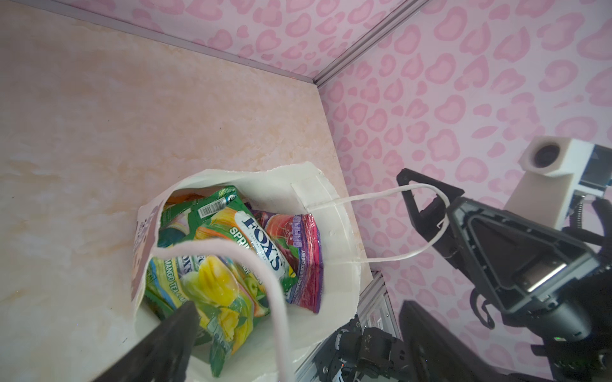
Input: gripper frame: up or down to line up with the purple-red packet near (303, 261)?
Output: Shift down.
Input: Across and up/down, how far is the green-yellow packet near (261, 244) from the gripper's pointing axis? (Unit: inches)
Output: You'd move 1.7 inches left and 3.5 inches down.
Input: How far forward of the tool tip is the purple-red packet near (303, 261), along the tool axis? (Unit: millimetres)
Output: That'd be 149 millimetres.
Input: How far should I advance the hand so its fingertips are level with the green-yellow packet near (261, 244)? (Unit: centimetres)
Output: 15.1 centimetres more.
